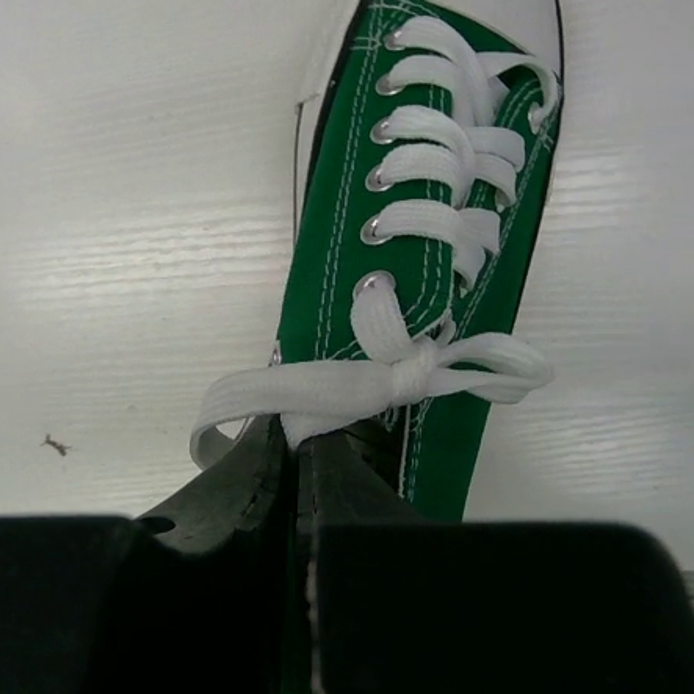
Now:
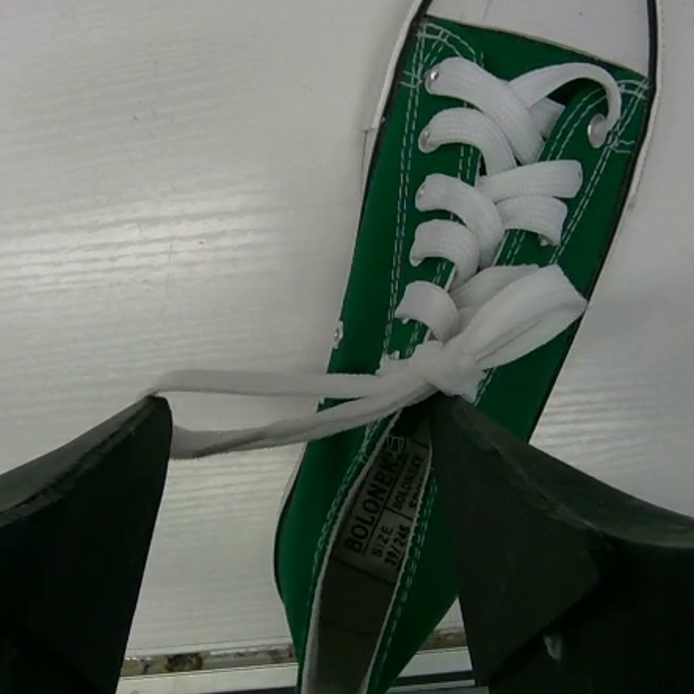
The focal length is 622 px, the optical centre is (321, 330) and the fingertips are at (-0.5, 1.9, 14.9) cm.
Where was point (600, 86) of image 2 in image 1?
[537, 77]
